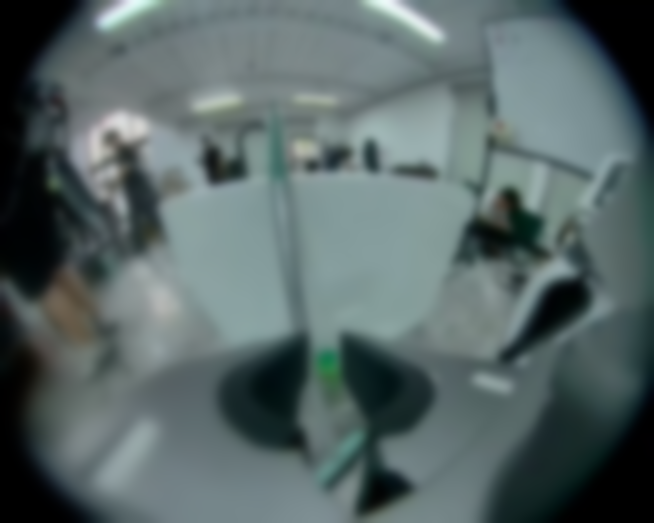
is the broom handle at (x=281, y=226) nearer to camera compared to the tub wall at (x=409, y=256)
Yep
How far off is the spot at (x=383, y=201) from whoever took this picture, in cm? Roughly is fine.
21 centimeters
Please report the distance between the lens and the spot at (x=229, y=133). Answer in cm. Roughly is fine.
332 centimeters
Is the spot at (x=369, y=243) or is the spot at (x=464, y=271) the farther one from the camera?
The spot at (x=464, y=271)
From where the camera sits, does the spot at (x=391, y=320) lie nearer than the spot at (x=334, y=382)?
Nope
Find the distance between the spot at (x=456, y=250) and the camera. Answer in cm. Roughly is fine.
43 centimeters
